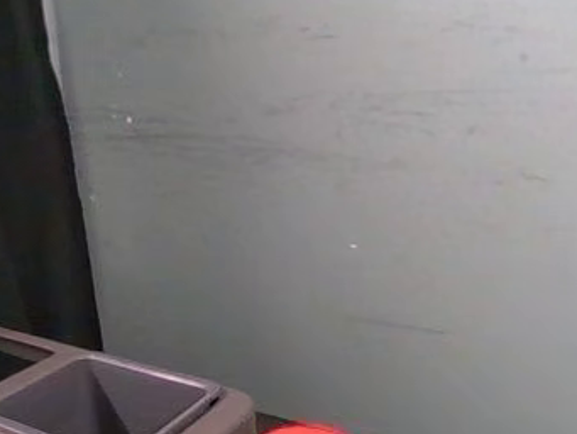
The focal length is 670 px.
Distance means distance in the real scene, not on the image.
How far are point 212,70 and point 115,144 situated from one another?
19.3 cm

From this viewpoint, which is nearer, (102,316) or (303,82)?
(303,82)

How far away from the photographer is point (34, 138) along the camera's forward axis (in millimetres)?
887

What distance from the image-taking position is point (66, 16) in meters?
0.884

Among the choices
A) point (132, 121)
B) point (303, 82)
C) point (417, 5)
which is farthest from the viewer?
point (132, 121)

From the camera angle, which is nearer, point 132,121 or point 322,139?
point 322,139

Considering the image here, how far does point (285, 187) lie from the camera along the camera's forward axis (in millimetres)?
788

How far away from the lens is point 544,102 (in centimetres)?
62.9

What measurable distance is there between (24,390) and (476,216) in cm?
54.5

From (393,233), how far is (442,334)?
0.413ft

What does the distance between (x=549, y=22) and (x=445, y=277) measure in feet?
0.899

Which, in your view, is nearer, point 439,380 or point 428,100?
point 428,100

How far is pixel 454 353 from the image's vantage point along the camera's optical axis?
0.740 metres

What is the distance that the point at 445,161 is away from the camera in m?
0.688

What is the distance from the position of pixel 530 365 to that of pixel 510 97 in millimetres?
280

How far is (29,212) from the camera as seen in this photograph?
0.908m

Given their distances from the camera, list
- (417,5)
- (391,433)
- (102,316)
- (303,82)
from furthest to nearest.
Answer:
1. (102,316)
2. (391,433)
3. (303,82)
4. (417,5)

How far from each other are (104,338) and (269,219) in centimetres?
37.2

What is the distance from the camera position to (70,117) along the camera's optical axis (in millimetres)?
930

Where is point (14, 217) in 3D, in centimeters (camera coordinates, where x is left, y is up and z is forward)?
(37.8, -0.1, 91.0)

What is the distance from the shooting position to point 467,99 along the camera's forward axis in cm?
66.2

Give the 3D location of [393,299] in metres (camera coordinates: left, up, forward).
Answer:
(-0.119, -0.093, 0.758)

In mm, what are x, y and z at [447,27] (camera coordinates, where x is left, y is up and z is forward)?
(-155, 184, 654)
